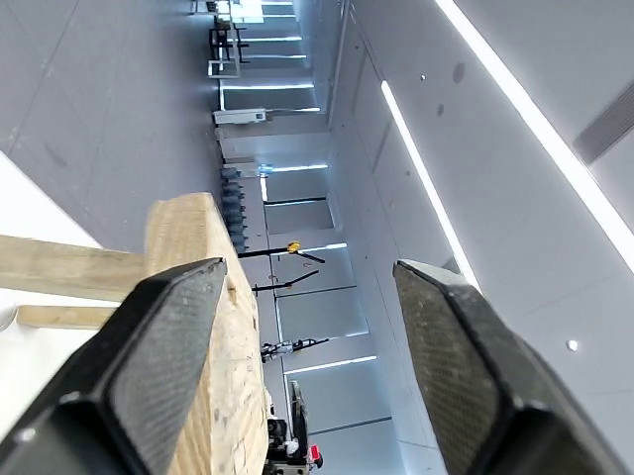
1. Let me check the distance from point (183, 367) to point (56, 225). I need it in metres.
A string stretched from point (183, 367) to point (56, 225) would measure 0.422 m.
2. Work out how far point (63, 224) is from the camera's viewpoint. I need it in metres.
Seen from the camera, point (63, 224) lies at a depth of 0.386 m.
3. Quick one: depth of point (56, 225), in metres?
The z-distance from the camera to point (56, 225) is 0.372 m.
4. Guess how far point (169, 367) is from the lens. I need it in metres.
From the viewpoint of this photo, point (169, 367) is 0.066 m away.
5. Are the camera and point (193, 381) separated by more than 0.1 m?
no
